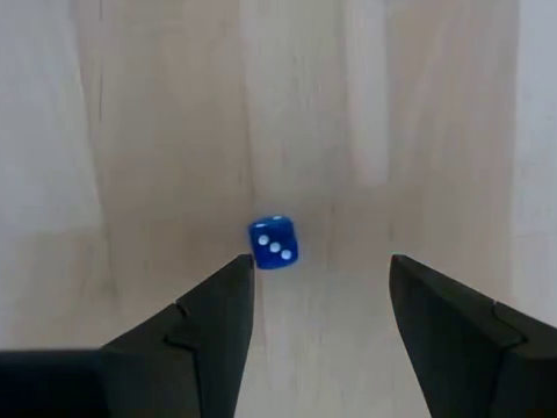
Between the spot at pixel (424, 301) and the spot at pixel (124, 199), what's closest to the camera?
The spot at pixel (424, 301).
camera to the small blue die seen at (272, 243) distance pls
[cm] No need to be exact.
Approx. 12 cm.
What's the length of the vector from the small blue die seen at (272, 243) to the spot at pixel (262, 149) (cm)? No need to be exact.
Approx. 3 cm.
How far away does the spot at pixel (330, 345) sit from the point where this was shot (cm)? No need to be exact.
Approx. 13 cm.
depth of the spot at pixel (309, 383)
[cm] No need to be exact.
Approx. 14 cm.
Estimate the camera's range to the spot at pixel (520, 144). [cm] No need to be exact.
Approx. 13 cm.
